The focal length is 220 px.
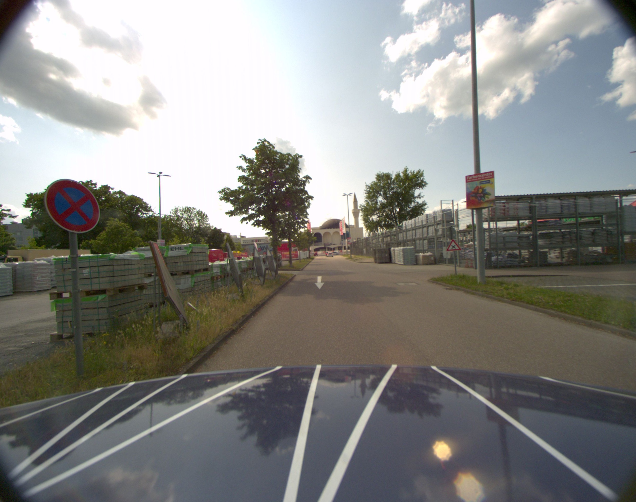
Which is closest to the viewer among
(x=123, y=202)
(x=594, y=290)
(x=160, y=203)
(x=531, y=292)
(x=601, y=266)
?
(x=531, y=292)

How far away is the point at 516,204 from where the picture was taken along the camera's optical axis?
569 inches

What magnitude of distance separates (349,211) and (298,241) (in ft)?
53.5

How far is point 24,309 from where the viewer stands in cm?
886

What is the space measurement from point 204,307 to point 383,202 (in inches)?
2473

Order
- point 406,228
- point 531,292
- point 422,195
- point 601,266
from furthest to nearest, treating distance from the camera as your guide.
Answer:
point 422,195, point 406,228, point 601,266, point 531,292

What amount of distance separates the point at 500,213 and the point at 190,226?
76093 millimetres

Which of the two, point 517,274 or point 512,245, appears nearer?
point 517,274

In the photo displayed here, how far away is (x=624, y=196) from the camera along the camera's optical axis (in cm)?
1624

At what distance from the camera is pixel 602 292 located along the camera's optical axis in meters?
7.21

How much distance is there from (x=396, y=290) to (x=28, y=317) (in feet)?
42.7

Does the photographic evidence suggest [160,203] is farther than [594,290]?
Yes

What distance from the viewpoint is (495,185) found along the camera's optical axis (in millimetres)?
7542

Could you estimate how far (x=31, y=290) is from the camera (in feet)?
43.2

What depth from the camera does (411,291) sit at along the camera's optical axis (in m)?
8.57

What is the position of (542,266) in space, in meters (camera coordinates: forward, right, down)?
(14.42, 14.42, 0.85)

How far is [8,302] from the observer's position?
1080 centimetres

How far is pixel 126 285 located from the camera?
14.9 feet

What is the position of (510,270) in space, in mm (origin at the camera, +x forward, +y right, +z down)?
(13905, 11924, 1041)

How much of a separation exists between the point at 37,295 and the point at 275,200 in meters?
14.7

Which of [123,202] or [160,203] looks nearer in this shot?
[160,203]

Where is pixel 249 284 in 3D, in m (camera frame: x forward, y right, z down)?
(9.10, -2.83, 1.25)

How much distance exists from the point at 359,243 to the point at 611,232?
147 feet
